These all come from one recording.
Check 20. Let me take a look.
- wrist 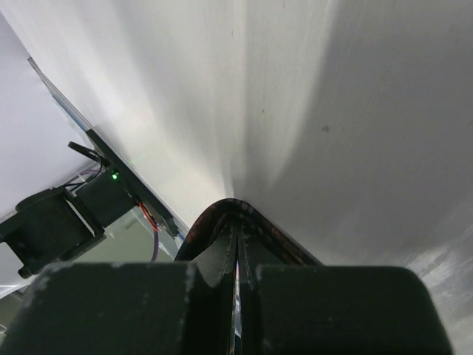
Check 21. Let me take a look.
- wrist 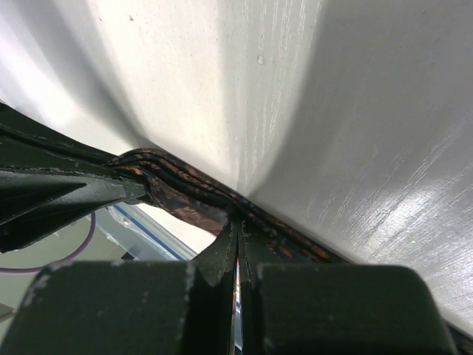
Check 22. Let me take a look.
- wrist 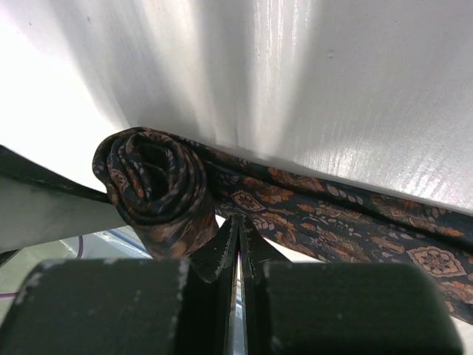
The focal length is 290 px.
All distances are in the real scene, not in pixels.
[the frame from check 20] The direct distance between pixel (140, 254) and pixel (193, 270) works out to 100.6 cm.
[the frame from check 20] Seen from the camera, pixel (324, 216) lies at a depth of 9.8 cm.
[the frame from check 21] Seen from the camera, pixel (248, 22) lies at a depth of 7.5 cm.
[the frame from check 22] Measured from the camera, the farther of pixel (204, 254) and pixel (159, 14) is pixel (159, 14).
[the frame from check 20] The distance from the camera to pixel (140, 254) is 95.9 cm.
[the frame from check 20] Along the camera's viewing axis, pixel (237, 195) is 14.8 cm out.
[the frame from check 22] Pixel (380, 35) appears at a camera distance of 8.5 cm.
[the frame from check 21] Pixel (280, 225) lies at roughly 13.2 cm from the camera.
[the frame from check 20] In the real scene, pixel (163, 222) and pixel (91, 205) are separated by 9.2 cm, point to point.
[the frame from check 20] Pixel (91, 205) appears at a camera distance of 36.3 cm.
